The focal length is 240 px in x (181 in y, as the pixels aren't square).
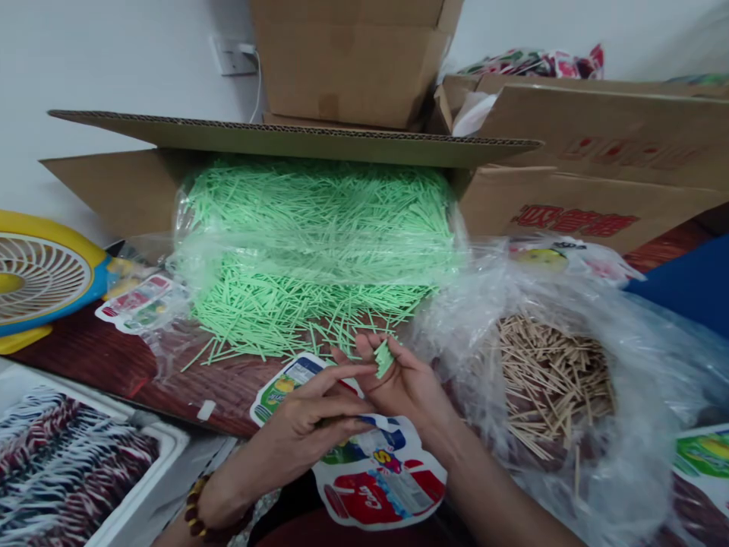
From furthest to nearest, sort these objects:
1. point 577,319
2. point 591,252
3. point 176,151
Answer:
point 591,252 > point 577,319 > point 176,151

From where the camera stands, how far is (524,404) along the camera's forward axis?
39.4 centimetres

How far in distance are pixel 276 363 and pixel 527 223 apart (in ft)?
2.240

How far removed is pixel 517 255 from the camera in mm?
580

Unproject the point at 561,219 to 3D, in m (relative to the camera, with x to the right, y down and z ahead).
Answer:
(0.438, -0.162, 0.584)

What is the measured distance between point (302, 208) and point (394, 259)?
21.1 centimetres

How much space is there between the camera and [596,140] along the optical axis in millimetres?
432

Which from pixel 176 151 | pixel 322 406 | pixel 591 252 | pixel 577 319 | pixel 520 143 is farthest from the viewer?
pixel 591 252

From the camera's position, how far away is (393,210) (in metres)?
0.476

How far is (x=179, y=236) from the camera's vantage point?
1.341ft

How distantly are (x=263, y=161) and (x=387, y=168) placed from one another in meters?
0.250

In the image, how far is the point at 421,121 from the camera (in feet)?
2.262

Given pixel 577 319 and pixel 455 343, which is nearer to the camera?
pixel 455 343

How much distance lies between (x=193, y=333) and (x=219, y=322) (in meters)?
0.044

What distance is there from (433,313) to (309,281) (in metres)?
0.221

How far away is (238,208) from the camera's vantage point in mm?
432

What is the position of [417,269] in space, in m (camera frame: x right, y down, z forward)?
(0.092, -0.009, 0.433)

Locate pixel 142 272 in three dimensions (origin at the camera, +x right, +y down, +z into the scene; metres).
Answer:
(-0.479, -0.003, 0.468)

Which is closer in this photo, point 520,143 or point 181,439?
point 520,143

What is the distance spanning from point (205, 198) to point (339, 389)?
0.470 m

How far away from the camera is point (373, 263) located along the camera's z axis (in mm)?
414

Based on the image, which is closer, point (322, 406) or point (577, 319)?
point (322, 406)

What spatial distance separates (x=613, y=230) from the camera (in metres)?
0.598
